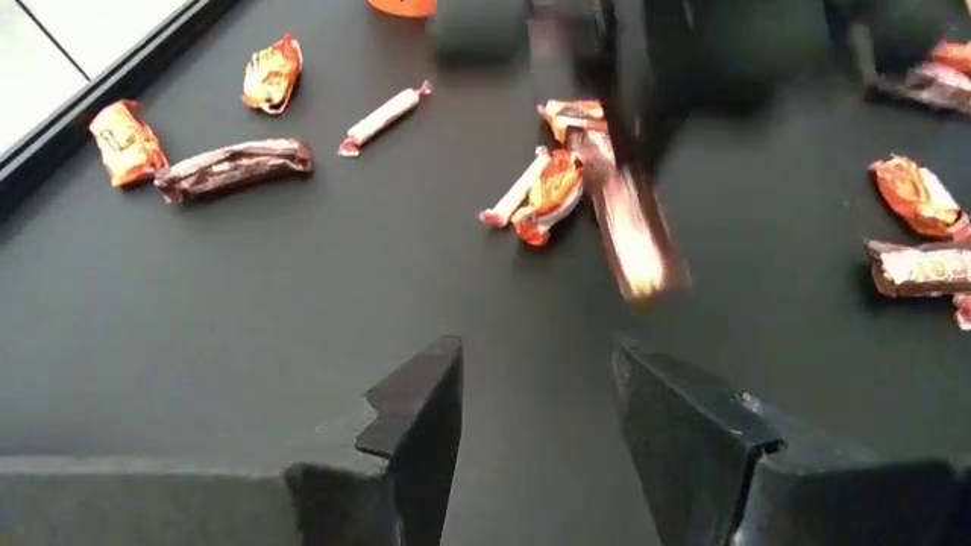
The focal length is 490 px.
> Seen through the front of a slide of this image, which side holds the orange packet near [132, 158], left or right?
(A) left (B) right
(A) left
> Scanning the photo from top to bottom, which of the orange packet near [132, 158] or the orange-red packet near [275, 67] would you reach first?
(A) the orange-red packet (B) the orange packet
(A) the orange-red packet
